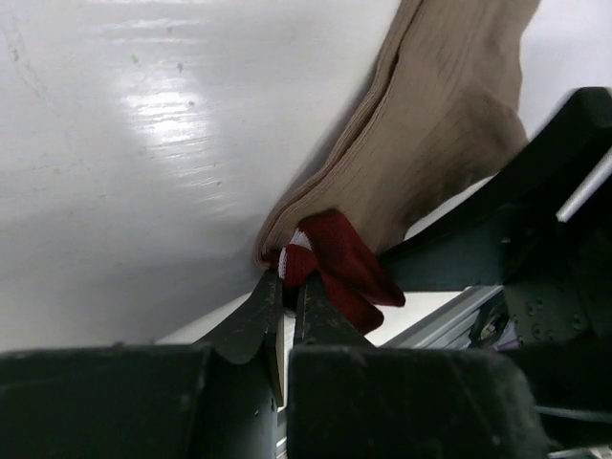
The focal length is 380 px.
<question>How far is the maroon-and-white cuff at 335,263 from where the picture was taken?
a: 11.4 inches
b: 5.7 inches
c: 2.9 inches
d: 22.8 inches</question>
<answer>b: 5.7 inches</answer>
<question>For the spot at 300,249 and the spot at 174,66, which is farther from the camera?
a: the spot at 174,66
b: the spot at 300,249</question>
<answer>b: the spot at 300,249</answer>
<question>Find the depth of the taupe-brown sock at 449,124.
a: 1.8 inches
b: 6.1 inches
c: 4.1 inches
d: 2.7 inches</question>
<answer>b: 6.1 inches</answer>
